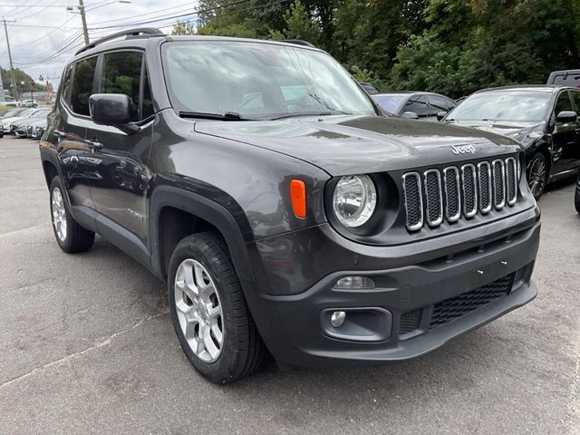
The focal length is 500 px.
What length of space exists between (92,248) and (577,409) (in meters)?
4.55

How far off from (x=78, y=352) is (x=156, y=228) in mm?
969

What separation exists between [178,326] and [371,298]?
134cm

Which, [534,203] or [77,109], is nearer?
[534,203]

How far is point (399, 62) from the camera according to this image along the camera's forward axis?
22406mm

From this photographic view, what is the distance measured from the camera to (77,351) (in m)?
3.15

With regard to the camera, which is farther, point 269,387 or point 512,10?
point 512,10

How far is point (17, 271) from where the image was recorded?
4668mm

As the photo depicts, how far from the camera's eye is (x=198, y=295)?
8.93 ft

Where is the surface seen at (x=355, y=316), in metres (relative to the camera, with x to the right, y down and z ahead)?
(0.30, 0.45, 2.22)

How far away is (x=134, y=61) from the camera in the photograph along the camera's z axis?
345 centimetres

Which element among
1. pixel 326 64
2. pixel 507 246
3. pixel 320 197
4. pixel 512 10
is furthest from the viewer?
pixel 512 10

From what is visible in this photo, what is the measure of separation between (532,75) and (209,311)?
18484 mm

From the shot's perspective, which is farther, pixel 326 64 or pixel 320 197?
pixel 326 64

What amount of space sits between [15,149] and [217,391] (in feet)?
68.4

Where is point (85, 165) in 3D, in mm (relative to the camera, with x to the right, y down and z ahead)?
(-1642, -419, 3979)

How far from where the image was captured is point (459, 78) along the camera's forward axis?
1878 cm

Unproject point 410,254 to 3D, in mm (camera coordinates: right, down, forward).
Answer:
(519, 159, 2141)

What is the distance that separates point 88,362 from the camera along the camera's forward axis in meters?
3.01

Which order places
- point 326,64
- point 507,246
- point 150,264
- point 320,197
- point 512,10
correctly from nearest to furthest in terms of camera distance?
1. point 320,197
2. point 507,246
3. point 150,264
4. point 326,64
5. point 512,10

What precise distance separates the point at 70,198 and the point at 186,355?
2312 millimetres

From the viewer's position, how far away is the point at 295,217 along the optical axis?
2.11 meters

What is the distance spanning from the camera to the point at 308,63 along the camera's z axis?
12.6 feet
